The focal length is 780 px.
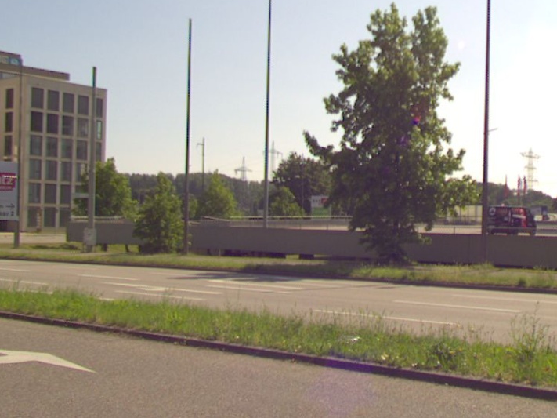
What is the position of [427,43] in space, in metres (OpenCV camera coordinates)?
(6.08, -6.52, 31.16)

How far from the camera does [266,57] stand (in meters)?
43.1

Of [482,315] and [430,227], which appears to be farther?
[430,227]

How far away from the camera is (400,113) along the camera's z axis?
1150 inches

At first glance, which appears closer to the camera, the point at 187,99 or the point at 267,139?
the point at 187,99

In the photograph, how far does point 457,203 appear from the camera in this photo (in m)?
31.0

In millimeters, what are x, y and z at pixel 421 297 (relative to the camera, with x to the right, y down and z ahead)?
(3452, 2063, 18508)

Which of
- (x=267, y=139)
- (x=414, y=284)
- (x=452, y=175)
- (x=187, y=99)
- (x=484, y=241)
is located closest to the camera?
(x=414, y=284)

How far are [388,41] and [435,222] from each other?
7.49m

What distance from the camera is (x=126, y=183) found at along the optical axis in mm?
74292

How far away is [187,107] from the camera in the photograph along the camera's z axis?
3859 cm

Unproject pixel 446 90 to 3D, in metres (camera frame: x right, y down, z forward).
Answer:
(6.85, -4.64, 31.01)

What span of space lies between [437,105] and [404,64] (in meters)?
3.36

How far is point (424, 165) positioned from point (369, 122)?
2.96 metres

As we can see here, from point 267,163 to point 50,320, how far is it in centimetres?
3226

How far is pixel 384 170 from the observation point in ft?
99.5

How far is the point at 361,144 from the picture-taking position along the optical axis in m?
31.1

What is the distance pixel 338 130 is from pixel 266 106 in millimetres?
12240

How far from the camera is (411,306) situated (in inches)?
626

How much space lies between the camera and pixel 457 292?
2059 centimetres

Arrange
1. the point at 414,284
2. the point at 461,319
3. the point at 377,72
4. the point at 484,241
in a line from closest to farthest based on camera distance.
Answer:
1. the point at 461,319
2. the point at 414,284
3. the point at 377,72
4. the point at 484,241

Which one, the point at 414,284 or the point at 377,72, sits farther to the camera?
the point at 377,72

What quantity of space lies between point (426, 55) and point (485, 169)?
20.7 ft
